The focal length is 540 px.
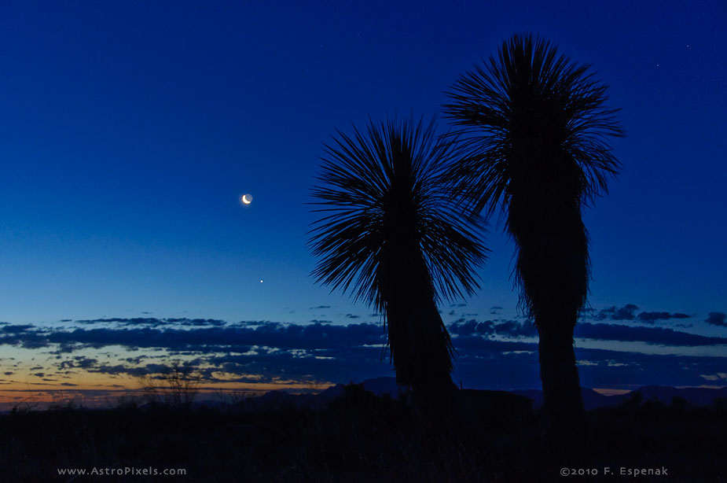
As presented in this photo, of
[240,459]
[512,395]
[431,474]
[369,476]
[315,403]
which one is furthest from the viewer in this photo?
[512,395]

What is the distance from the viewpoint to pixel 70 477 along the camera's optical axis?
8.87 metres

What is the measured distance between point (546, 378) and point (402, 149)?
19.0 ft

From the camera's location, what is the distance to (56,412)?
15.4 meters

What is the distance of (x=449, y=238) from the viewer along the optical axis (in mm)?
11766

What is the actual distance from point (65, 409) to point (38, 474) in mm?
7359

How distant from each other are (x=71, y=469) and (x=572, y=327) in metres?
9.53

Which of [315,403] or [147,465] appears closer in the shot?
[147,465]

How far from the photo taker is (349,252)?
38.1 feet

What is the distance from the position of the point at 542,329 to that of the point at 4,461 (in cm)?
1070

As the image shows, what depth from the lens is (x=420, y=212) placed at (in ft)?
39.5

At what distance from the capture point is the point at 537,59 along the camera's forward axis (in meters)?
12.4

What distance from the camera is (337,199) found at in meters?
12.3

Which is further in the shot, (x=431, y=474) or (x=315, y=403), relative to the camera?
(x=315, y=403)

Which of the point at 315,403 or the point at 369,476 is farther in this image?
the point at 315,403

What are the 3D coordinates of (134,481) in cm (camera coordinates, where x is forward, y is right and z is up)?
(906, -382, -400)

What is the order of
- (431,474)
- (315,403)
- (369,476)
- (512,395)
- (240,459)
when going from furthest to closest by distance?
(512,395) > (315,403) > (240,459) > (369,476) > (431,474)

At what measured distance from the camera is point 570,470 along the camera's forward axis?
9117 mm

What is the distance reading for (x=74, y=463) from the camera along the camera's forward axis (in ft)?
32.2

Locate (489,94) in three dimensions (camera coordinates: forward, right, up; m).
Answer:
(12.32, 2.86, 3.33)

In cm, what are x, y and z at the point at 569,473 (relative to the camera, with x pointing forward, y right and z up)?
(891, 338, -380)

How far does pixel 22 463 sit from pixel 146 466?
92.0 inches

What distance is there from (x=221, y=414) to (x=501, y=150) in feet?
39.8
